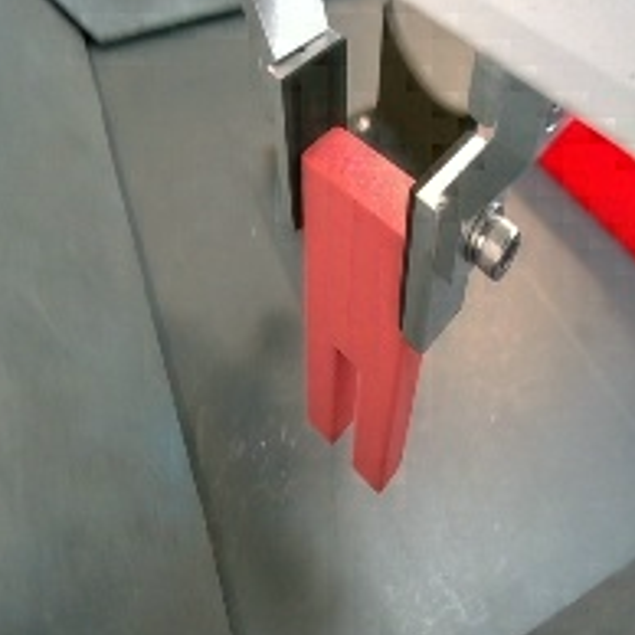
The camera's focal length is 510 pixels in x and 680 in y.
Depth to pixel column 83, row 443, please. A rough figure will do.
The camera is 24 centimeters from pixel column 83, row 443.
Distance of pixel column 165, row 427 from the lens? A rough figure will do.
Its depth is about 28 centimeters.
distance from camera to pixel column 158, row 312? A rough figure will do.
35 centimeters, roughly.
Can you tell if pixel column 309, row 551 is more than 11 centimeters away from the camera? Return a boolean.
True
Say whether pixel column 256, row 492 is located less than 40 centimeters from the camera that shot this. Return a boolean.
True
